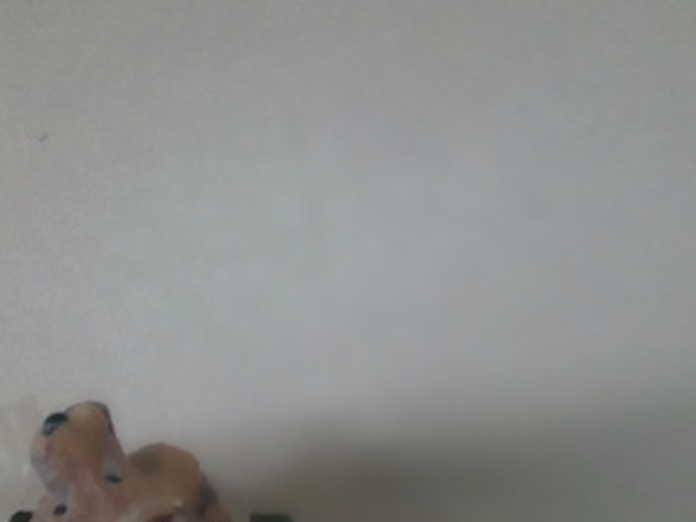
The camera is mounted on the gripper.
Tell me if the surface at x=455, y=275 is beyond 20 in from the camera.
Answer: no
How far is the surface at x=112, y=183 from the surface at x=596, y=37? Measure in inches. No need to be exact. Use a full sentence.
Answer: As the crow flies, the surface at x=112, y=183 to the surface at x=596, y=37 is 5 in.
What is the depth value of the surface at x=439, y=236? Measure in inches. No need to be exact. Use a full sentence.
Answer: The surface at x=439, y=236 has a depth from the camera of 10 in.
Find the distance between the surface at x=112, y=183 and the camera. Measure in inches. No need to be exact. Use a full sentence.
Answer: The estimated depth of the surface at x=112, y=183 from the camera is 10 in.
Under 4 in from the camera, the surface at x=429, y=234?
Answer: no
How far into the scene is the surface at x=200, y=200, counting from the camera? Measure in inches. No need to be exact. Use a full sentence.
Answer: The depth at the surface at x=200, y=200 is 10 in.
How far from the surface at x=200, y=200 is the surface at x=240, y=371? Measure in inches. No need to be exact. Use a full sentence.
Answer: The distance separating the surface at x=240, y=371 and the surface at x=200, y=200 is roughly 2 in.
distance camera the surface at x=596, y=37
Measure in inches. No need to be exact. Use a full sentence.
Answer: The camera is separated from the surface at x=596, y=37 by 10 in.
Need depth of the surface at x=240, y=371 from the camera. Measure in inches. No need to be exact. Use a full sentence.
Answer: The surface at x=240, y=371 has a depth from the camera of 9 in.
